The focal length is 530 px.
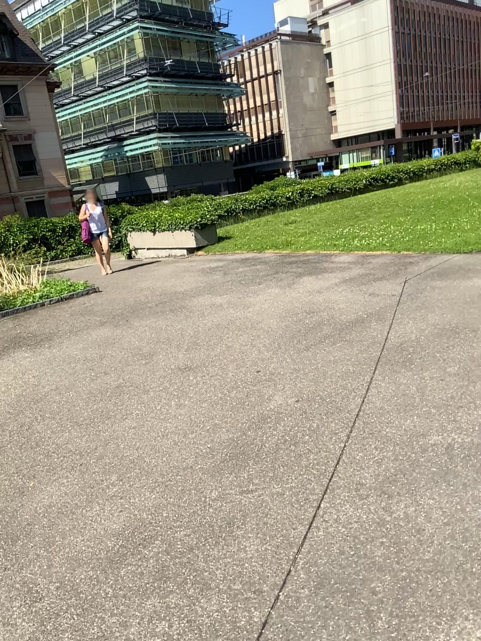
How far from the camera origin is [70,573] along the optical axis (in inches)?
83.5

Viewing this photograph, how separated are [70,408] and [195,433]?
1.13 meters

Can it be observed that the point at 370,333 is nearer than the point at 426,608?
No

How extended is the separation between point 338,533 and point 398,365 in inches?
68.5

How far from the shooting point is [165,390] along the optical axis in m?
3.81

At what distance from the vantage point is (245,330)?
4.84 m

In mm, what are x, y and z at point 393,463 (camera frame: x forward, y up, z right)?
(2488, -701, 720)

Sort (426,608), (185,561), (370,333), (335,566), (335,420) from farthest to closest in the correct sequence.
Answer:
(370,333) > (335,420) > (185,561) > (335,566) > (426,608)

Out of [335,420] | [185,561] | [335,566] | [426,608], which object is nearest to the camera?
[426,608]

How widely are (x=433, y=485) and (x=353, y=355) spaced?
1.68 meters

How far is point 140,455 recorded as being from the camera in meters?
2.94

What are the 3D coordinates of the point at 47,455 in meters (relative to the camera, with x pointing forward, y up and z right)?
(3.12, -0.83, -1.12)

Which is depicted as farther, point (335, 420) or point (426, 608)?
point (335, 420)

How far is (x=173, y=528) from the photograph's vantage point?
2.28 m

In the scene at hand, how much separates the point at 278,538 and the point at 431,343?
7.53ft

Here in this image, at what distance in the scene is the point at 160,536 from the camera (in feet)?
7.36

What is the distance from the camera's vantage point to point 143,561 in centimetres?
211

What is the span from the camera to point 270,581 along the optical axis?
1.89 metres

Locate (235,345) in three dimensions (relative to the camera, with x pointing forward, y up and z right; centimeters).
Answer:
(450, -27, -3)

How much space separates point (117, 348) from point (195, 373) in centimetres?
117

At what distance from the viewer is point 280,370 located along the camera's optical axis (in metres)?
3.84

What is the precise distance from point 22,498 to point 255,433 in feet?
4.13

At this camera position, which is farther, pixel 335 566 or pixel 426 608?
pixel 335 566
